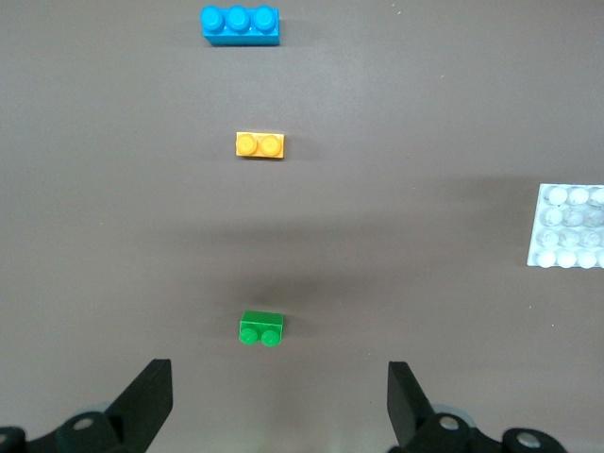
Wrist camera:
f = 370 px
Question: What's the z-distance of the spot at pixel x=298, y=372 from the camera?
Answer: approx. 24 inches

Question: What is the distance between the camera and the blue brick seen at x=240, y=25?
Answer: approx. 17 inches

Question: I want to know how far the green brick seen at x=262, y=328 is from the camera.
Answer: approx. 21 inches

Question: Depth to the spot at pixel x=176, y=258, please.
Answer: approx. 22 inches

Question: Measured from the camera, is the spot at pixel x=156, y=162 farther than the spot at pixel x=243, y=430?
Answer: no

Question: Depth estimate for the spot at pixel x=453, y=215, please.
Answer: approx. 22 inches

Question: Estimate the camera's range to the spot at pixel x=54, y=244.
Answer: approx. 22 inches

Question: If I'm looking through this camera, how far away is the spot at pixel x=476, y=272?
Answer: approx. 22 inches

